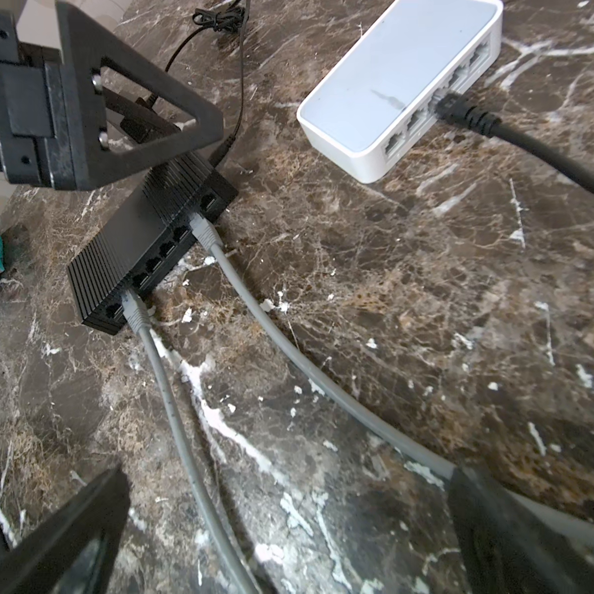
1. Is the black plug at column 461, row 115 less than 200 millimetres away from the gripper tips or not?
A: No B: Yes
B: Yes
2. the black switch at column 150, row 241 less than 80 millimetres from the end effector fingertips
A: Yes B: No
B: No
